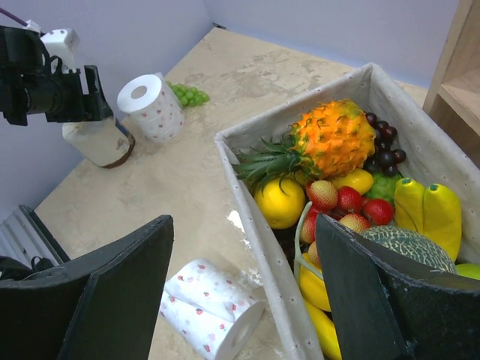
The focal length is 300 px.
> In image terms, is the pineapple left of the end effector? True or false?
False.
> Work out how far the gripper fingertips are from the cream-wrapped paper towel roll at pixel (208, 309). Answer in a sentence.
From the end effector fingertips to the cream-wrapped paper towel roll at pixel (208, 309) it is 11.1 in.
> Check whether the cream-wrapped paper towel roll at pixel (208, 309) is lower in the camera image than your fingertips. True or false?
True.
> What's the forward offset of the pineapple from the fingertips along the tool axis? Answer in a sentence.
The gripper's remaining advance to be level with the pineapple is 7.3 in.
